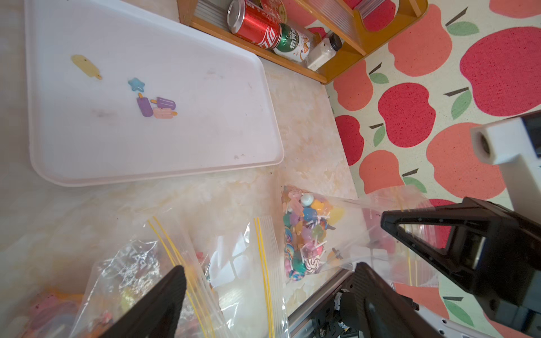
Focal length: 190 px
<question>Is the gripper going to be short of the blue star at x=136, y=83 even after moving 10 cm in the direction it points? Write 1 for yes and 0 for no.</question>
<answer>1</answer>
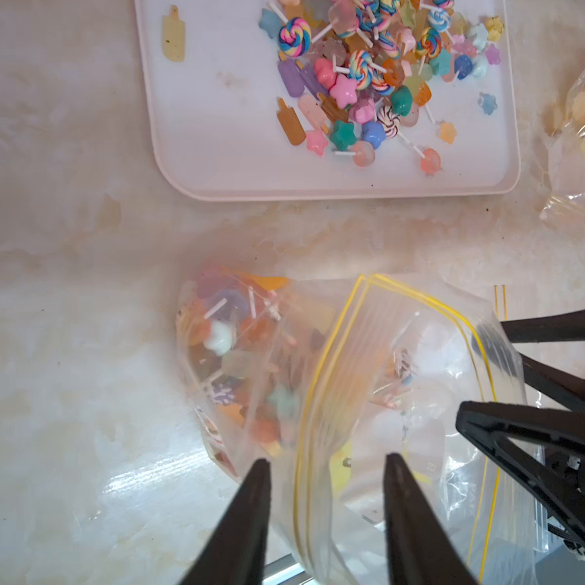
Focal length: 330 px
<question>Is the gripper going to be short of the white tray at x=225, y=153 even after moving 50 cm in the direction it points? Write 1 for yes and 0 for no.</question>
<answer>0</answer>
